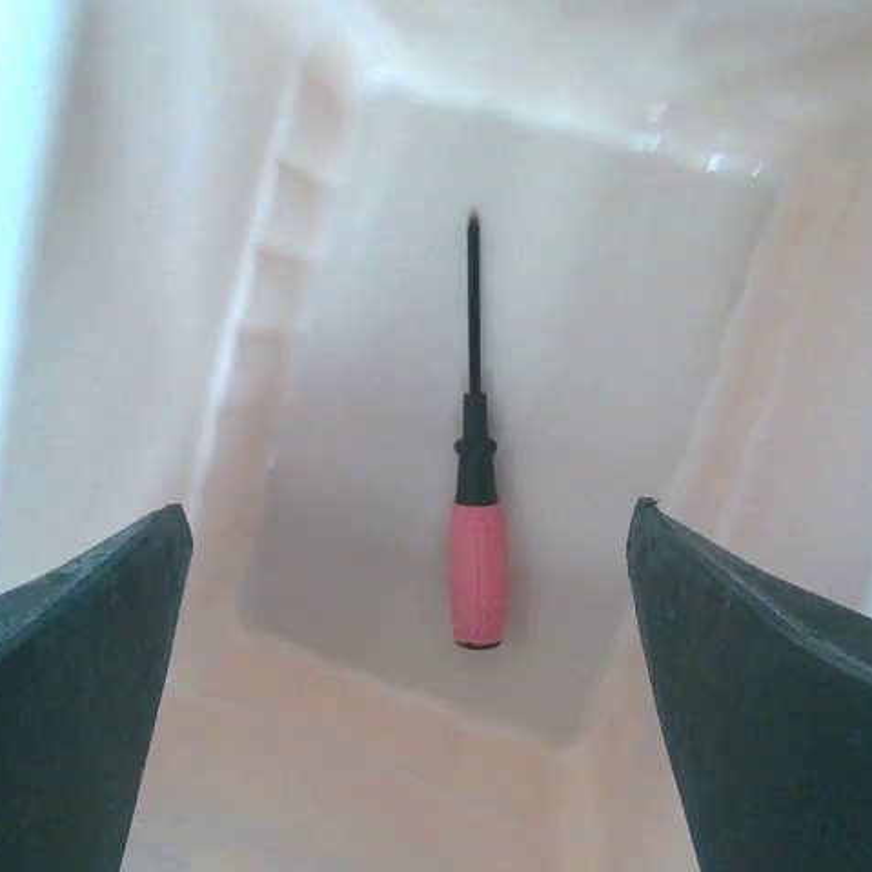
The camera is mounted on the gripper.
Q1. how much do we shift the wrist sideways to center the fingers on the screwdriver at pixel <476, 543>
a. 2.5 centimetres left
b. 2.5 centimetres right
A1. b

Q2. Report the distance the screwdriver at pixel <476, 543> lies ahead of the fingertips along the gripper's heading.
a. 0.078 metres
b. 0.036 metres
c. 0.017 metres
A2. a

